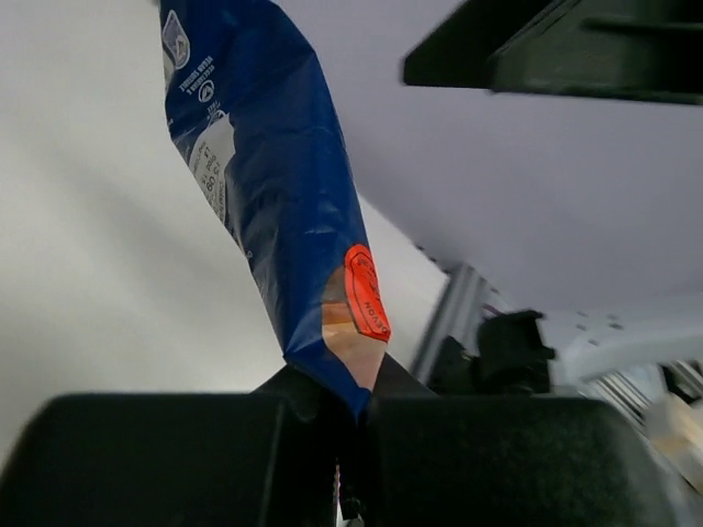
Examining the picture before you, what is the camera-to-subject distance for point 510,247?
73.1 cm

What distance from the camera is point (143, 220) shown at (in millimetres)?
428

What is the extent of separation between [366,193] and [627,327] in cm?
48.6

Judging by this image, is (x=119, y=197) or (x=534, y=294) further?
(x=534, y=294)

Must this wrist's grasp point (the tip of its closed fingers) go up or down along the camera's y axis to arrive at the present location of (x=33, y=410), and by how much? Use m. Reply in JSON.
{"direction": "down", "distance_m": 0.077}

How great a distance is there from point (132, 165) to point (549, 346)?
0.474m

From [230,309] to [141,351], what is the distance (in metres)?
0.096

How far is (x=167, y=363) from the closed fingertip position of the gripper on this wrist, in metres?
0.265

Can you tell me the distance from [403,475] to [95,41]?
0.690 metres

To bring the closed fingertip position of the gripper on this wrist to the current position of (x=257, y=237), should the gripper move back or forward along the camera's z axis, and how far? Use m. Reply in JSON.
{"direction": "back", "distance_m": 0.046}

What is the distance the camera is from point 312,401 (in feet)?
0.243

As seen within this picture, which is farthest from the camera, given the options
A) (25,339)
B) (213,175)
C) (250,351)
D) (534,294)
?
(534,294)

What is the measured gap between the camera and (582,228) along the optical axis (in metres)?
0.673

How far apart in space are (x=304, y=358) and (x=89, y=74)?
57.9cm

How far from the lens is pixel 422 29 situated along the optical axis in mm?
622

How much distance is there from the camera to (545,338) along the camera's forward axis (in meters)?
0.425

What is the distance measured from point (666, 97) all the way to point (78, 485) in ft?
0.662

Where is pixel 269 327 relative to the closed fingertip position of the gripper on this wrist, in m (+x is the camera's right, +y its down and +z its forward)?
(-0.084, 0.043, 0.290)

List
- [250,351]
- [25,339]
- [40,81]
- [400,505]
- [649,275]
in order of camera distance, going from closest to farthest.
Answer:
[400,505] < [25,339] < [250,351] < [40,81] < [649,275]

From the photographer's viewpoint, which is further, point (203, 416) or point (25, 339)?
point (25, 339)

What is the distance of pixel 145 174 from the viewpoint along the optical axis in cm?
46.4

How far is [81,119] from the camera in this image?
45.8 centimetres

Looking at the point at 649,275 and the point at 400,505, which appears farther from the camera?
the point at 649,275

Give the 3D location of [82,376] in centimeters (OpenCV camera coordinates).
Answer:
(-20.1, 8.1, 31.5)

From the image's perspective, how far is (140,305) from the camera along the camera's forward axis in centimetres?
37.2

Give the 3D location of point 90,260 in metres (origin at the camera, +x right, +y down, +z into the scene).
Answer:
(-0.229, -0.006, 0.370)

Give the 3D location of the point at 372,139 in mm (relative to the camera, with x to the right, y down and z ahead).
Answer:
(33, -218, 730)
